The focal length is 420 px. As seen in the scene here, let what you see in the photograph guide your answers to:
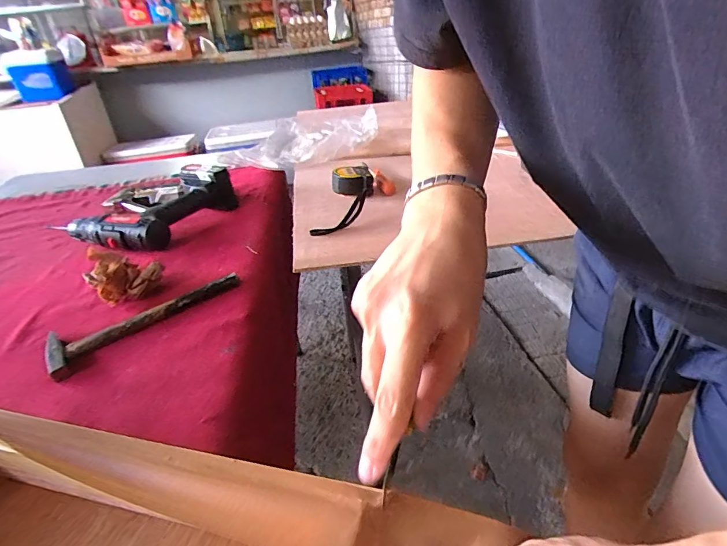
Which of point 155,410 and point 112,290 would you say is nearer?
point 155,410

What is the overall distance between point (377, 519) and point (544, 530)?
36.79 inches

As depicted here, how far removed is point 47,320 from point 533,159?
55.0 centimetres

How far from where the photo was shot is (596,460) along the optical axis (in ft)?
1.688

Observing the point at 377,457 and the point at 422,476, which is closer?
the point at 377,457

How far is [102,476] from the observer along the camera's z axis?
9.73 inches

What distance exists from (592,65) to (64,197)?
3.397 ft

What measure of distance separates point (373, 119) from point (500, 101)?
0.806 metres

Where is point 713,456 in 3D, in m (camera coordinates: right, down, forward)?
(0.319, 0.166, 0.378)

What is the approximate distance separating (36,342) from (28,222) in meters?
0.461

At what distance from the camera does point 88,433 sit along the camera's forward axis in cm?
28.4

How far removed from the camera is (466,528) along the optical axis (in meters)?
0.218

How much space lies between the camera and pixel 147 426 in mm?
341

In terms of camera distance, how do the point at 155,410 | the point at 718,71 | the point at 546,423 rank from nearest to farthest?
the point at 718,71 < the point at 155,410 < the point at 546,423

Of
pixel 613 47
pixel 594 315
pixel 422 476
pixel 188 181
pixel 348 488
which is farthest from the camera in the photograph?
pixel 422 476

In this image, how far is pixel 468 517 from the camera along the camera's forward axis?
224mm

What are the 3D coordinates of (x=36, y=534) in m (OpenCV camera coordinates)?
(-0.206, 0.164, 0.261)

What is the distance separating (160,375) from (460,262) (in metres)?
0.308

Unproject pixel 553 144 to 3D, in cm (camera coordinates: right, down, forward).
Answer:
(12.8, -8.7, 28.0)

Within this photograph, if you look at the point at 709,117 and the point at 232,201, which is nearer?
the point at 709,117

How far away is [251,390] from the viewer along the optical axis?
1.302ft

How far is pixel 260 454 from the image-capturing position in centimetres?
34.4

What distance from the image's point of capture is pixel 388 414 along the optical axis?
0.730 ft
